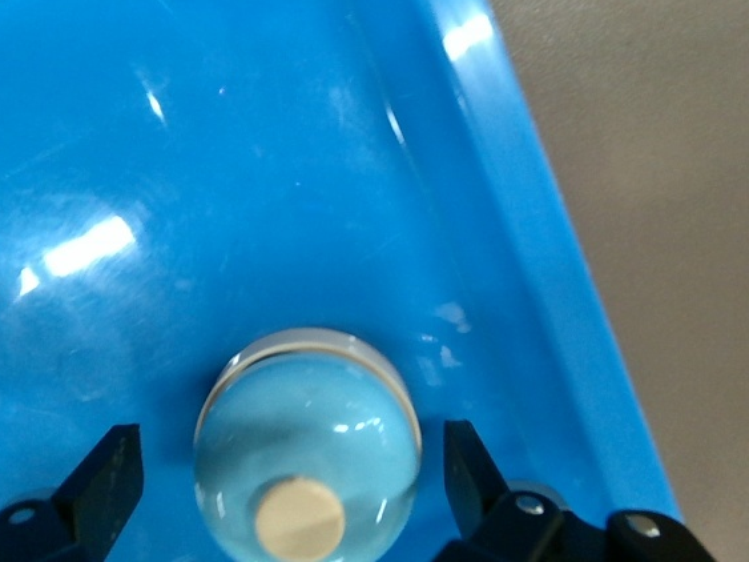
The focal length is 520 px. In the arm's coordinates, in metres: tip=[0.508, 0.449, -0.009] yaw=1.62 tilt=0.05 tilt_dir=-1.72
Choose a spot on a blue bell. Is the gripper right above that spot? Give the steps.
Blue bell: pixel (303, 457)
Spot straight below the gripper: (292, 432)
Offset right in the image: about 0.008 m
Offset up in the image: about 0.014 m (measured parallel to the ground, though from here the point appears below the landing spot)
Image right, in the arm's axes = (cos(yaw), sin(yaw)) = (cos(1.62), sin(1.62)) = (-0.049, 0.999)
Image up, in the arm's axes = (-sin(yaw), cos(yaw)) = (-0.999, -0.049)
Move = offset right * image right + offset up * image up = 0.008 * (-0.049, 0.999) + 0.014 * (-0.999, -0.049) = (-0.014, 0.007) m
New position = tip + move = (0.508, 0.449) + (-0.014, 0.007) = (0.494, 0.456) m
Distance to move = sqrt((-0.014)^2 + 0.007^2) = 0.016 m
Lined up (within 0.02 m)? 0.016 < 0.02, so yes
